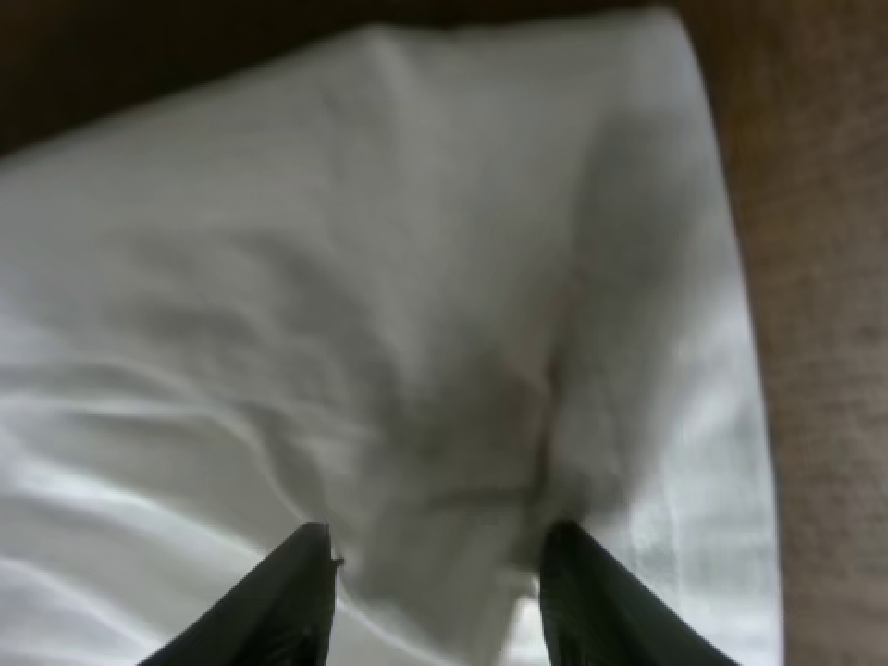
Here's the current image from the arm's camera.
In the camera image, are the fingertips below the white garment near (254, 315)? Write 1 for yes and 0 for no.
1
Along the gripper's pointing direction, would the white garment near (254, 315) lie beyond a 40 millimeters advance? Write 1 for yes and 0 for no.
0
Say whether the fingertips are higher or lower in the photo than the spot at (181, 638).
higher
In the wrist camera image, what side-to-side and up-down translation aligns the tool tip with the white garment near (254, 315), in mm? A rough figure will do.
left: 30 / up: 32
